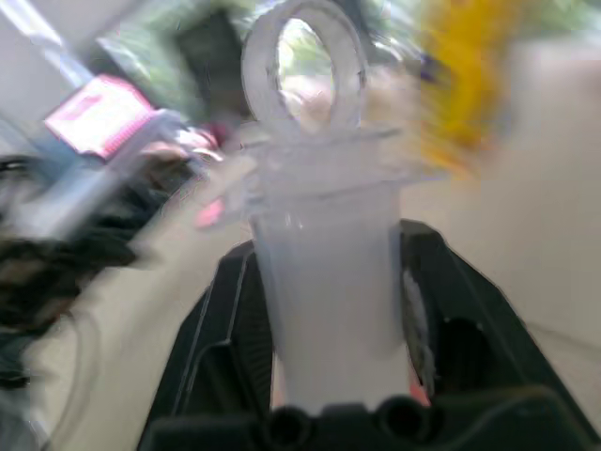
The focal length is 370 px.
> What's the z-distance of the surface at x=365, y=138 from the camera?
That's 7.7 centimeters.
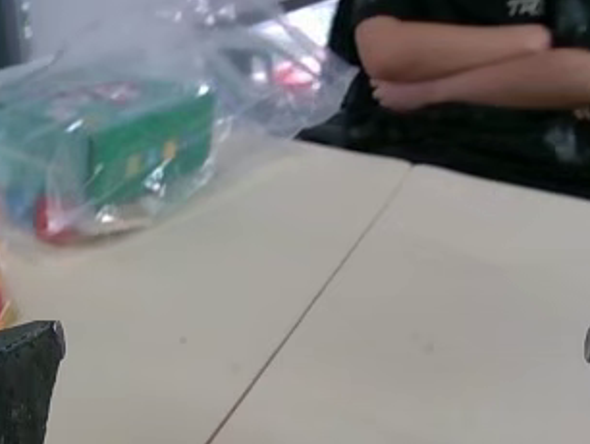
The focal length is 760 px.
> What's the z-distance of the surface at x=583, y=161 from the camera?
That's 114.2 centimeters.
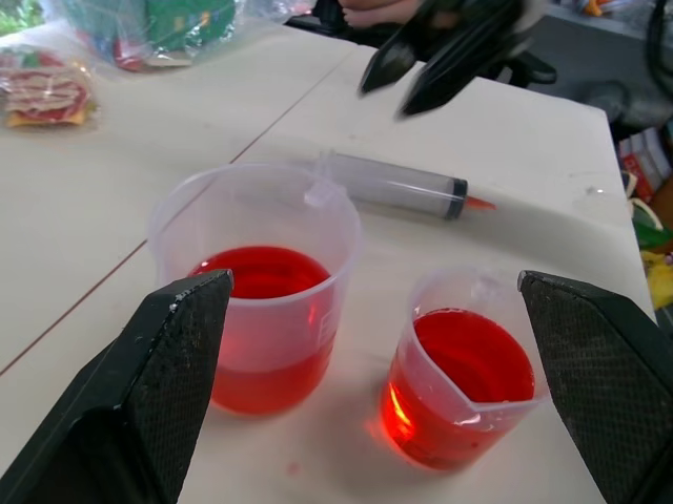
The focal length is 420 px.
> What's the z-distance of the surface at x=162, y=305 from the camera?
That's 7.3 centimeters.
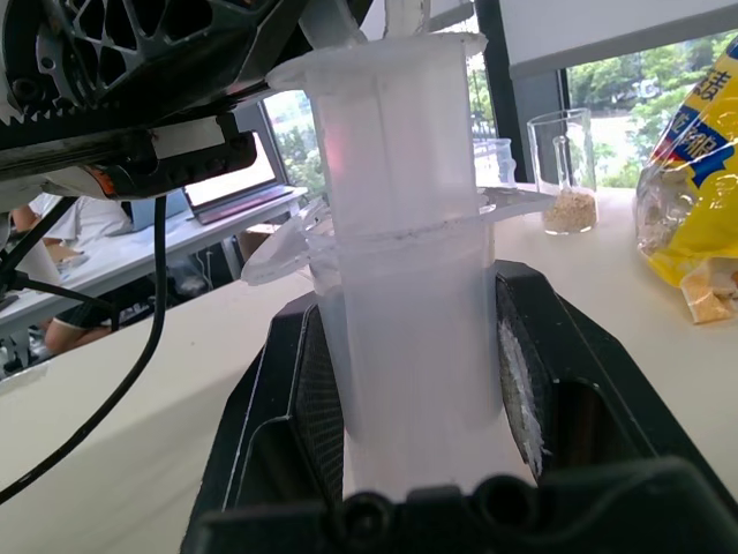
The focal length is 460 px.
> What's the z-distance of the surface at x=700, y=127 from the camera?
That's 26.9 centimeters.
